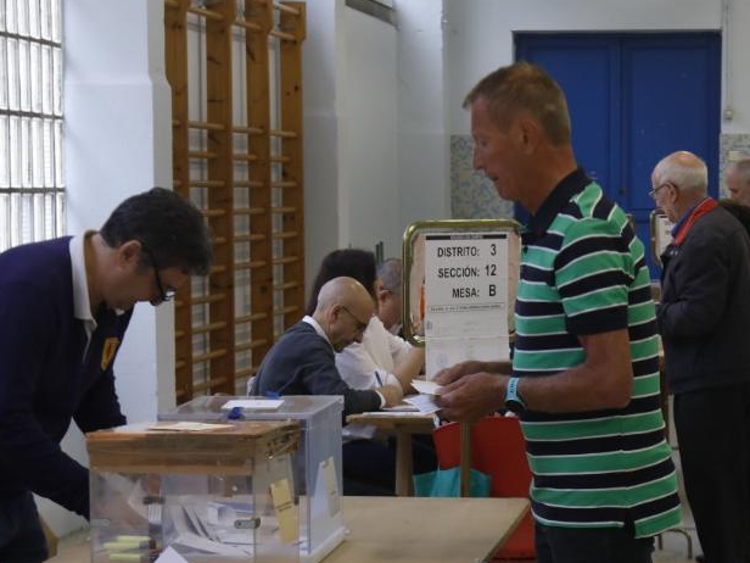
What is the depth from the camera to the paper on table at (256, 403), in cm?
352.5
